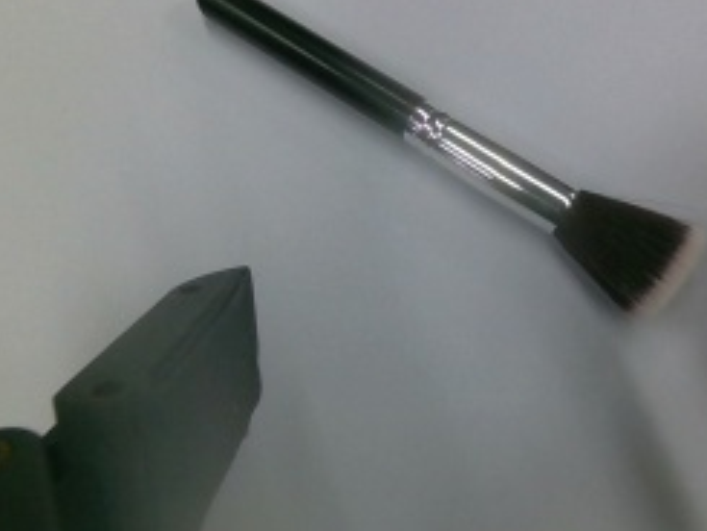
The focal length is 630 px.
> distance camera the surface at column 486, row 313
15.6 cm
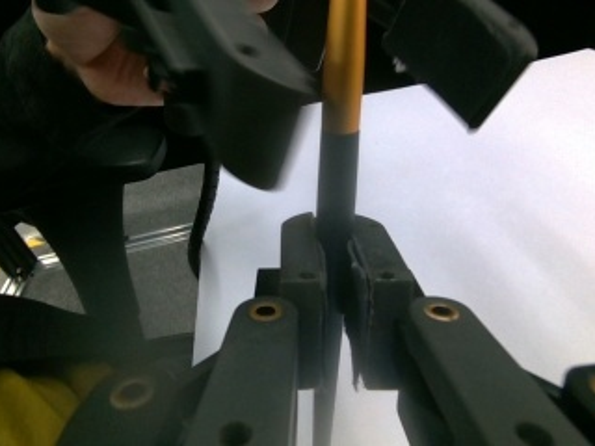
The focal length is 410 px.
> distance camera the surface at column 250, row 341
6.0 cm
